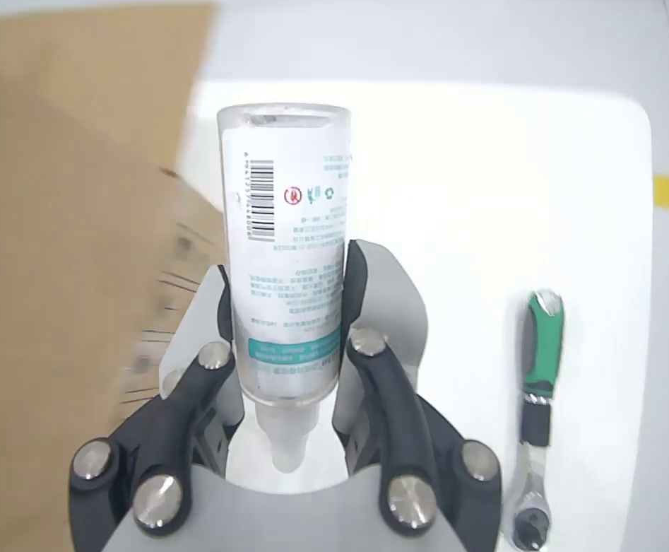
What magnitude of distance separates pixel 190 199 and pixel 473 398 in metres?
0.279

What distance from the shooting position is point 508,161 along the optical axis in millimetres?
330

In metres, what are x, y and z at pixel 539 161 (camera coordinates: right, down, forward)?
(0.194, -0.106, 0.326)

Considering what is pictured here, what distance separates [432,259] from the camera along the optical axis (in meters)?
0.329

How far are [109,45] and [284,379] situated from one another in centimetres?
26.6

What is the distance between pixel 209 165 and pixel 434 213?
0.259 metres

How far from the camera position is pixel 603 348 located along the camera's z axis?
0.974ft

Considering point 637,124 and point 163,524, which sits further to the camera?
point 637,124

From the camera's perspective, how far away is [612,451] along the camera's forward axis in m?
0.284

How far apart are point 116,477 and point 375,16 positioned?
144.6cm

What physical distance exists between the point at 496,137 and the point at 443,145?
0.167 ft

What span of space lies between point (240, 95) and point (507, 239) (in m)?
0.338

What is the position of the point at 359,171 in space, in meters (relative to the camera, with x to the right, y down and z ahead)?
(0.026, -0.105, 0.354)

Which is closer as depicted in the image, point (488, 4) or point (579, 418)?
point (579, 418)

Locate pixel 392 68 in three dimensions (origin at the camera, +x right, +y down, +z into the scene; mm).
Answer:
(192, -668, 1077)

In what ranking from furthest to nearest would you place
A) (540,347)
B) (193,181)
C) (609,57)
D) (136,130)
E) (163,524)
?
(609,57)
(193,181)
(540,347)
(136,130)
(163,524)

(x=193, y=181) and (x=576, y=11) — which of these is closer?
(x=193, y=181)

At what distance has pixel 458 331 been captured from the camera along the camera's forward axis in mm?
316

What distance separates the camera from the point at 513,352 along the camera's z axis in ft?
1.006

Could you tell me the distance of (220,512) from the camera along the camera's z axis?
0.062m

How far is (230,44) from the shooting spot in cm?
121.2

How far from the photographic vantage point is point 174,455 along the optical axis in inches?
2.52

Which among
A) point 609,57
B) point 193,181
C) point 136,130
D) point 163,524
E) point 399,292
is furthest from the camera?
point 609,57
